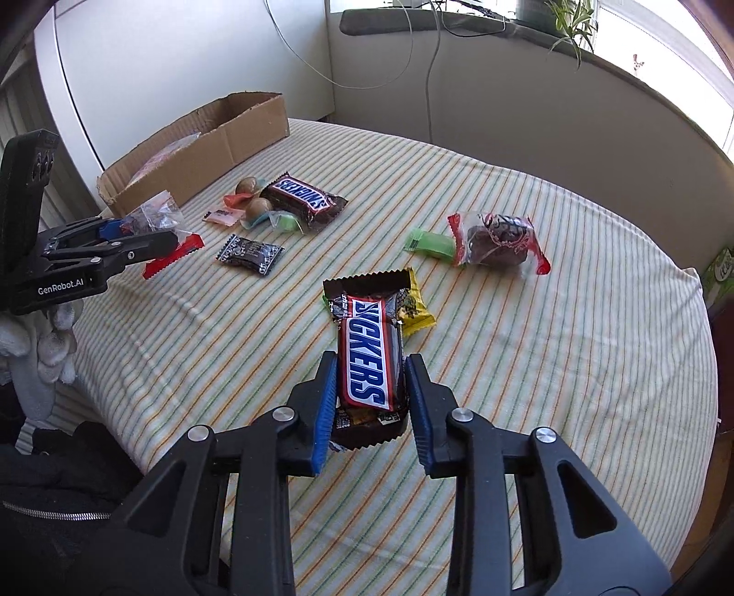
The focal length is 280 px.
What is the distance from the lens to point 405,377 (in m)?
0.11

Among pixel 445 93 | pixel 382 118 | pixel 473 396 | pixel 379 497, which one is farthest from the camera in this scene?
pixel 382 118

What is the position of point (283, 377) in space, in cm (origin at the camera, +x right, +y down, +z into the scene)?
(-4.9, 5.1, 15.3)

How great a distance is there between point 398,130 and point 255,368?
681 millimetres

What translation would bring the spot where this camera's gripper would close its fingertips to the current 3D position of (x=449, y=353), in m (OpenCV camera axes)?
(0.046, 0.001, 0.028)

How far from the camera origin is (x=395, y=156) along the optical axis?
0.29m

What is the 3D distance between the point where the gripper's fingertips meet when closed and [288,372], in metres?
0.06

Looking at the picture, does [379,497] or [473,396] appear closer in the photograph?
[379,497]

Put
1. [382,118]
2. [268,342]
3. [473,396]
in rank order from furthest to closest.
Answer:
[382,118] > [268,342] > [473,396]

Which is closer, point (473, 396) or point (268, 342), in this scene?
point (473, 396)

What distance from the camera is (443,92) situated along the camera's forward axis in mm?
502

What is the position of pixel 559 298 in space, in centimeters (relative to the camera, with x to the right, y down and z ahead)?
(14.1, 0.7, 17.3)

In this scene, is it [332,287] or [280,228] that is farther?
[280,228]

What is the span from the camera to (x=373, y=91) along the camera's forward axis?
23.22 inches

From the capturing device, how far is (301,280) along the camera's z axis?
7.69 inches

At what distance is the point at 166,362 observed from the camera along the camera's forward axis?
0.15 metres

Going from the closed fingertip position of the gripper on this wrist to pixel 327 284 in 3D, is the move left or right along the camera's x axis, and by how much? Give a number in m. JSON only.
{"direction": "left", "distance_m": 0.021}

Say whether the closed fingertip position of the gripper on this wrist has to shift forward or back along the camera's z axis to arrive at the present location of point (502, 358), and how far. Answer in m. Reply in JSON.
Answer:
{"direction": "forward", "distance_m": 0.023}

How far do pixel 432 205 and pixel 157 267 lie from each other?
0.23m

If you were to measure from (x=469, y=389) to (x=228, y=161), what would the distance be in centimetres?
33.3

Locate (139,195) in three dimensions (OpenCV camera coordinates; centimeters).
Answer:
(-22.9, -9.4, 20.2)

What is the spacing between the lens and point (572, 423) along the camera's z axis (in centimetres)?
12.1

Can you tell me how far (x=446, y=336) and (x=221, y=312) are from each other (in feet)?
0.49

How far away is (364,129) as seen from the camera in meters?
0.70

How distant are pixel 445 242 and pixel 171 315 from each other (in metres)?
0.21

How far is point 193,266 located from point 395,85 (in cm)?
61.9

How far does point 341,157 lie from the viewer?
29.0cm
